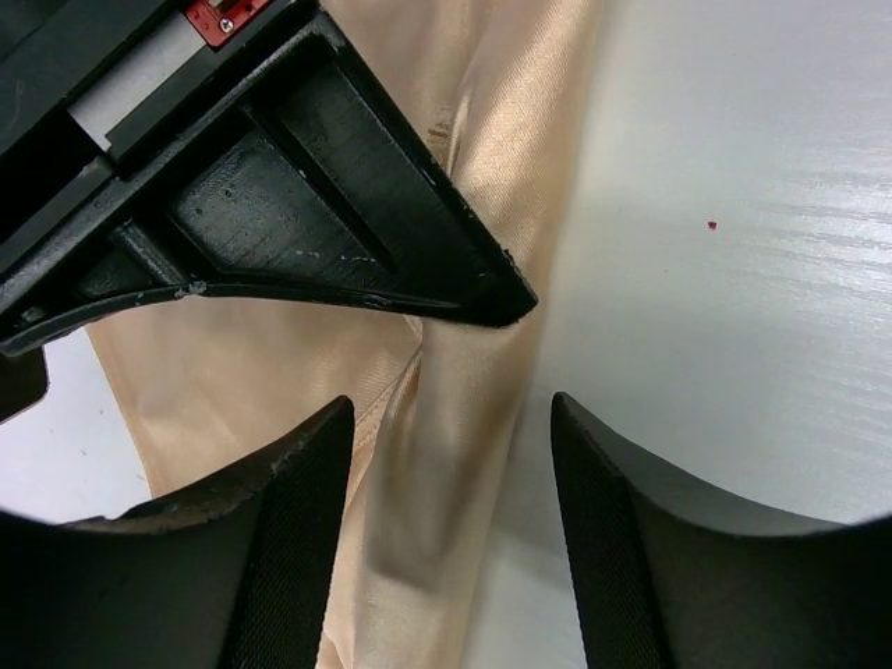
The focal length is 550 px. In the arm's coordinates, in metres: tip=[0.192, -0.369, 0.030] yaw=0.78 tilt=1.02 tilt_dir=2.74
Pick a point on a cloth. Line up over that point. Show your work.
Cloth: at (212, 377)
Going straight down, the gripper lands at: (452, 404)
Error right in the image ≈ -0.129 m
Error up in the image ≈ 0.004 m
Image right, in the arm's axes = (cos(yaw), sin(yaw)) = (cos(0.78), sin(0.78)) = (0.711, 0.703)
Image up, in the arm's axes = (-sin(yaw), cos(yaw)) = (-0.703, 0.711)
Move = error right × image right + error up × image up = -0.129 × (0.711, 0.703) + 0.004 × (-0.703, 0.711) = (-0.095, -0.088) m
Goal = tip + move = (0.192, -0.369) + (-0.095, -0.088) = (0.097, -0.457) m
Distance to move = √((-0.095)² + (-0.088)²) = 0.129 m
Already lined up (within 0.02 m)? 0.129 ≥ 0.02, so no
